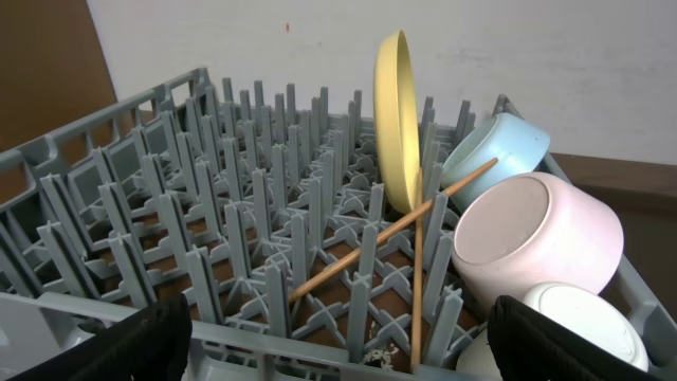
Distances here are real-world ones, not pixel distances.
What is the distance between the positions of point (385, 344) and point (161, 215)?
260mm

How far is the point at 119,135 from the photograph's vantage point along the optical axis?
40.5 cm

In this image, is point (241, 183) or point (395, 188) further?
point (241, 183)

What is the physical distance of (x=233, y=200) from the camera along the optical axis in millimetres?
395

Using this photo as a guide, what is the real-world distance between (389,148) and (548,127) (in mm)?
419

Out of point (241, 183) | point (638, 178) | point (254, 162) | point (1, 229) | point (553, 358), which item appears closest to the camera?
point (553, 358)

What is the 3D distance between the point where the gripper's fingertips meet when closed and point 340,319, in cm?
18.8

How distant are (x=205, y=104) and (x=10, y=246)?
0.375 m

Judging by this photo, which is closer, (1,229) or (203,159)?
(1,229)

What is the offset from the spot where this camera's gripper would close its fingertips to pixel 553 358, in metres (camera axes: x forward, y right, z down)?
(-0.027, 0.044, 0.000)

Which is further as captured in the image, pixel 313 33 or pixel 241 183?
pixel 313 33

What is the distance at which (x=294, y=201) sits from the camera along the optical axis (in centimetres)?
40.8

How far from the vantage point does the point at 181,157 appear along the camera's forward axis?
0.411 m

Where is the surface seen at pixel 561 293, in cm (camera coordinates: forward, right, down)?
(18.6, 12.0, 5.6)

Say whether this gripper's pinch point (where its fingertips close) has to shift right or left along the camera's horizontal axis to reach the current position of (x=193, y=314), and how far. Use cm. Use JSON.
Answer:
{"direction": "left", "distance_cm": 11.4}

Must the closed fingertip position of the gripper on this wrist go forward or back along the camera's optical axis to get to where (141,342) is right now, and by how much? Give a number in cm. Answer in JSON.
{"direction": "back", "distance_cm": 2.2}

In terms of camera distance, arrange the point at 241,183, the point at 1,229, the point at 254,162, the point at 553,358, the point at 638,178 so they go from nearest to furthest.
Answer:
the point at 553,358, the point at 1,229, the point at 241,183, the point at 254,162, the point at 638,178

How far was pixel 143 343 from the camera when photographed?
7.3cm

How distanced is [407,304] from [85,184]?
1.162 ft

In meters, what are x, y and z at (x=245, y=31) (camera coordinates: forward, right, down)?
(0.557, -0.155, -0.261)

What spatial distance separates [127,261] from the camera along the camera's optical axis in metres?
0.229

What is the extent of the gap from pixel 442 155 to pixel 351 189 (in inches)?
6.51

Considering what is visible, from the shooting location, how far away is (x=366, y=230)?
250mm

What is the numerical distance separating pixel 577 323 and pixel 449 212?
217 mm

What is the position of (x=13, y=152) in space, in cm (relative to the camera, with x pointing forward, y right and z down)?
(29.9, -28.8, -3.4)

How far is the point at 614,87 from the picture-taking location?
51.4 cm

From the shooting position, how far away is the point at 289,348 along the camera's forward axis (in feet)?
0.500
